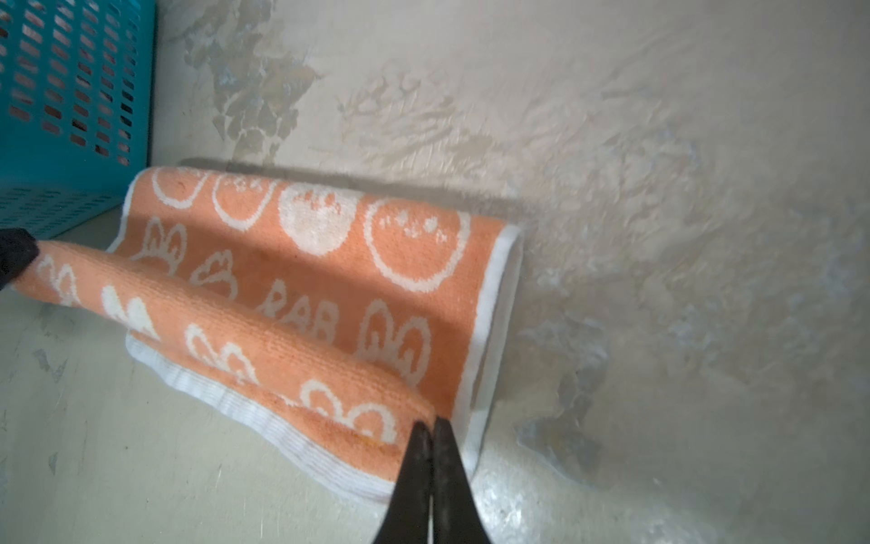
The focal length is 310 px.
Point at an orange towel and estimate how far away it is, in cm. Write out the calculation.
Location: (315, 307)
Edge pixels: (236, 420), (288, 181)
Size in the image = √((288 − 236)² + (420 − 181)²) = 245 px
True size ≈ 13.0 cm
Distance = focal length × true size / size in the image = 310 × 13.0 / 245 = 16.4 cm
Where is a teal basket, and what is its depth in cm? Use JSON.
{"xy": [77, 48], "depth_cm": 21.6}
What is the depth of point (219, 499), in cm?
18.4
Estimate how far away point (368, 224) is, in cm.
13.7
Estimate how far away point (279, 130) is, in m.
0.20
